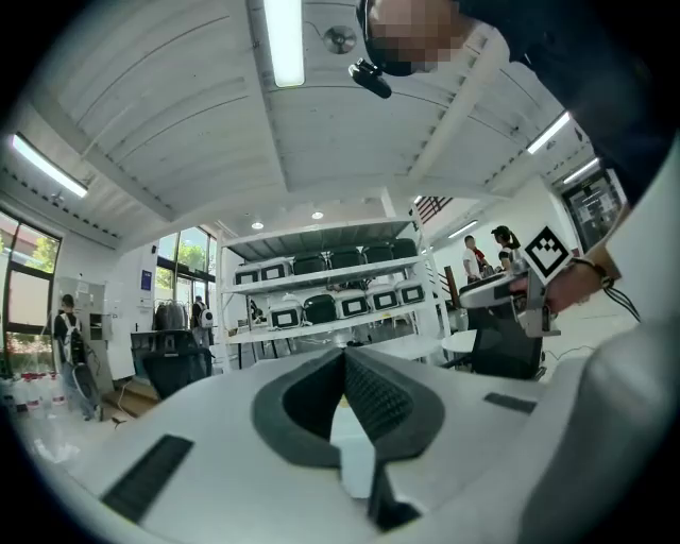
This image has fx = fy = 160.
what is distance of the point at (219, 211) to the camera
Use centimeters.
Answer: 183.4
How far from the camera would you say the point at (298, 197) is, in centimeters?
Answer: 199.6
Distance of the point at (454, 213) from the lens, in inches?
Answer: 148.2
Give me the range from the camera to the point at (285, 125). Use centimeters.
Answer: 121.5
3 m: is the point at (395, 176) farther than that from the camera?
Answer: No.
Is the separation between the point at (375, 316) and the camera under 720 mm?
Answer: No.
